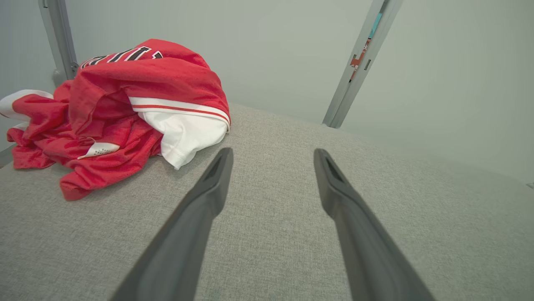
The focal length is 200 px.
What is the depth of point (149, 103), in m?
0.236
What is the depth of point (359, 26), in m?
0.609
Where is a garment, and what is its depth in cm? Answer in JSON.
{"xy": [139, 108], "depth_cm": 23.0}
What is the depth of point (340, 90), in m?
0.718
